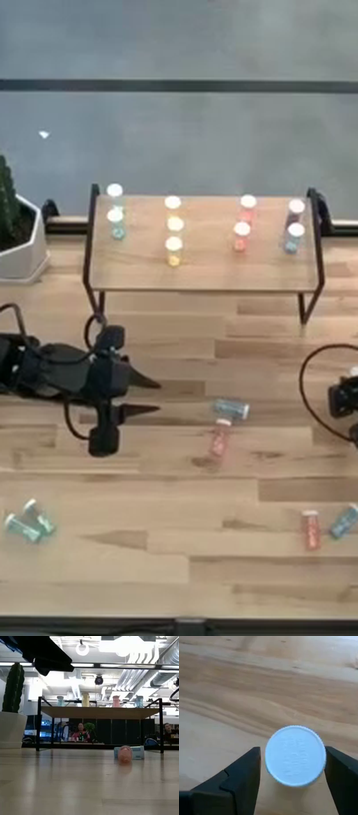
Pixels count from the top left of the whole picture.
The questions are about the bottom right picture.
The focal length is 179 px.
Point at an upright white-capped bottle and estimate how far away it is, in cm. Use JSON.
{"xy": [294, 756], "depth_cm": 8.2}
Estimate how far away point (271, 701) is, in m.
0.156
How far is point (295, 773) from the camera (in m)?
0.079
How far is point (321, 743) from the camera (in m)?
0.083
